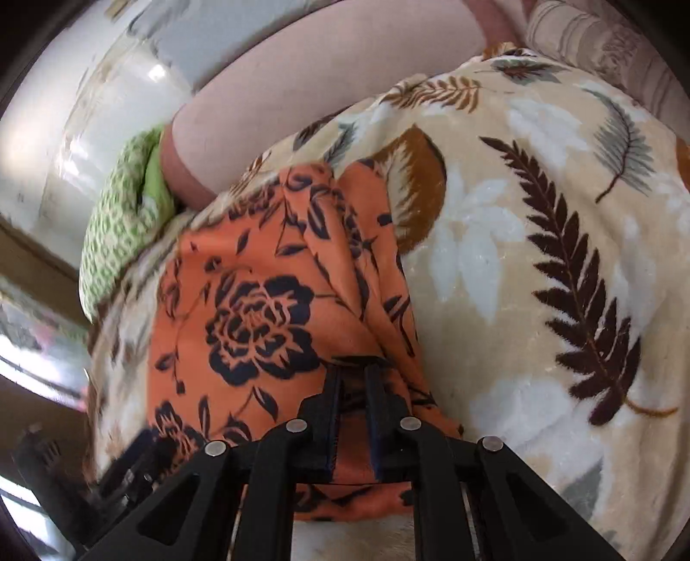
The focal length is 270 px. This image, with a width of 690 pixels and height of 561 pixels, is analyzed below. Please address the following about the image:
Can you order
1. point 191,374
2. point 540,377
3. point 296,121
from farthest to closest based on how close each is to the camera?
point 296,121, point 191,374, point 540,377

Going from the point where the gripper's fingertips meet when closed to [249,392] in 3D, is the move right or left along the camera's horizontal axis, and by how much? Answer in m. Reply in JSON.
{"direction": "left", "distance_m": 0.058}

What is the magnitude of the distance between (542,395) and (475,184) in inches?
5.89

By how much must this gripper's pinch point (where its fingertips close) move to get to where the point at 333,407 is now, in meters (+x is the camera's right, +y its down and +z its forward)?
(-0.007, 0.001, -0.036)

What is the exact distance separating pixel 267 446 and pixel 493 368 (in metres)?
0.107

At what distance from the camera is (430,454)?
0.065 metres

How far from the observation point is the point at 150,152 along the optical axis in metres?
0.447

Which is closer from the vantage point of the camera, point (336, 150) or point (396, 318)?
point (396, 318)

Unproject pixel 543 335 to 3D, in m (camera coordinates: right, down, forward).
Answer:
(0.097, 0.016, 0.107)

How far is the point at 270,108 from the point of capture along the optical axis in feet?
1.102

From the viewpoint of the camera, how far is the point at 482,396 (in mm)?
112

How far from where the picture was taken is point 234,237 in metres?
0.210

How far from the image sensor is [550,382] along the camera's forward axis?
0.095m

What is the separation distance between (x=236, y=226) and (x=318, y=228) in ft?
0.314

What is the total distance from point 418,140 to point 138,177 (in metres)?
0.600

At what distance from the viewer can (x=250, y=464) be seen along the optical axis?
6.5cm

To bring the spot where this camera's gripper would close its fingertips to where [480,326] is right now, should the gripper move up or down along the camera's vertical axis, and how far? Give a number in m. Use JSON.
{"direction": "up", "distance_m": 0.025}

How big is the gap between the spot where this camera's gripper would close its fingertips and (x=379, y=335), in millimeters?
26

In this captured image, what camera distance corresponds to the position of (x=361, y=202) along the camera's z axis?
18.4 cm

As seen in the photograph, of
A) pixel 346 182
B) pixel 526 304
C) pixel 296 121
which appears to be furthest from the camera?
pixel 296 121

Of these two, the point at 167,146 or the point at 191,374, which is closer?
the point at 191,374

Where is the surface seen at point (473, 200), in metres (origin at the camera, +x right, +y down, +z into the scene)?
(0.087, -0.074, 0.163)

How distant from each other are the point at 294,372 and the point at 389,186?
6.44 inches

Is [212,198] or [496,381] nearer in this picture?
[496,381]

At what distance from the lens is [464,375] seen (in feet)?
0.400

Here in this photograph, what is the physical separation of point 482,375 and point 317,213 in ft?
0.469

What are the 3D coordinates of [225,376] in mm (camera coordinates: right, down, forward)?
(-78, 45, 149)
